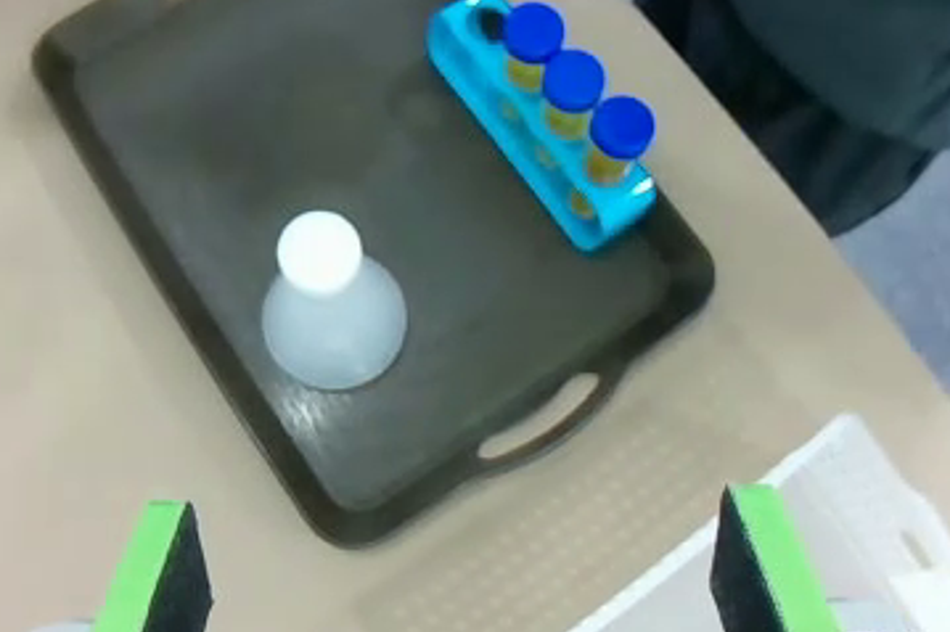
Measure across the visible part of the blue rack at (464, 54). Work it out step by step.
Real size ~ 17.4 cm
Edges: (449, 6), (628, 229)
Size in pixels = sqrt((628 - 449)**2 + (229 - 6)**2) = 286 px
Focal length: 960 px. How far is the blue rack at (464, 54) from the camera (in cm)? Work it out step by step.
Distance from the camera = focal length * real size / size in pixels = 960 * 17.4 / 286 = 58.4 cm
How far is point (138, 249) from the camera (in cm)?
54.5
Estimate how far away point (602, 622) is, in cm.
50.5
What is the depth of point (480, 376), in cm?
56.3
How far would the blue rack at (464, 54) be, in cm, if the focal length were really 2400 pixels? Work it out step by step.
Distance from the camera = focal length * real size / size in pixels = 2400 * 17.4 / 286 = 146.0 cm
